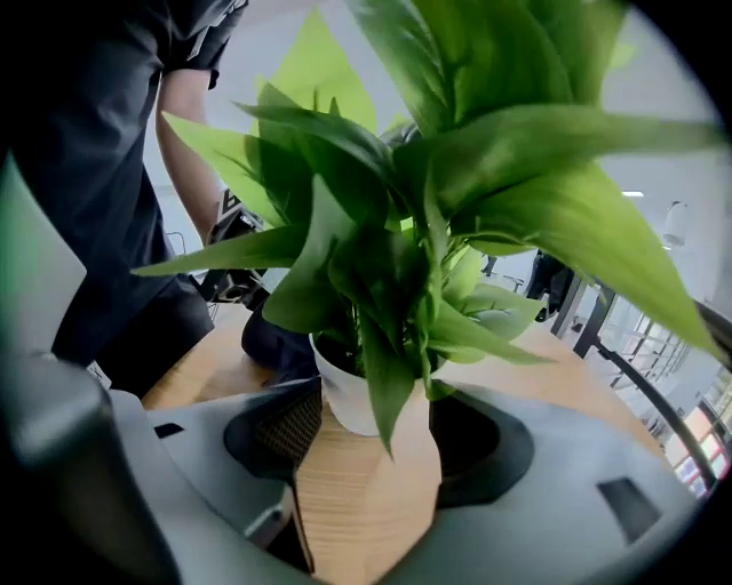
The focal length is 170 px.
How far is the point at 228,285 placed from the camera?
16.0cm

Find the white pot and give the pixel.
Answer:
(343,393)

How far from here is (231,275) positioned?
0.16m
